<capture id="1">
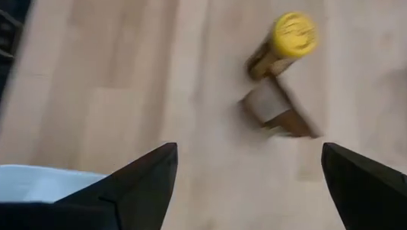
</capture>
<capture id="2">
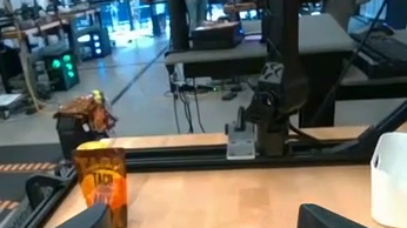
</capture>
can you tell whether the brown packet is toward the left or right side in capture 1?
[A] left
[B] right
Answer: B
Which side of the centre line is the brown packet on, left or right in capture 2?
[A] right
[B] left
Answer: B
